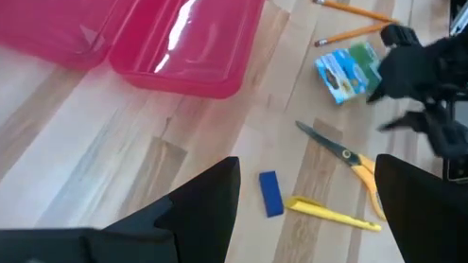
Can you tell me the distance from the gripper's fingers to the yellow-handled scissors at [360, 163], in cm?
32.8 centimeters
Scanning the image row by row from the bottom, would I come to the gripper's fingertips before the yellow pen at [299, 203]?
no
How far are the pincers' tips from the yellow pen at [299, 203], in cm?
26.2 centimeters
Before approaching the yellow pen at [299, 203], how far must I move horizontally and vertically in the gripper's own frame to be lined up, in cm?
1.4 centimeters to the right, 16.3 centimeters down
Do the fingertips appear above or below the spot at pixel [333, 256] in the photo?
above
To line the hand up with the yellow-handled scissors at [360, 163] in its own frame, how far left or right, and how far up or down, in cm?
10.2 centimeters to the right, 14.8 centimeters down
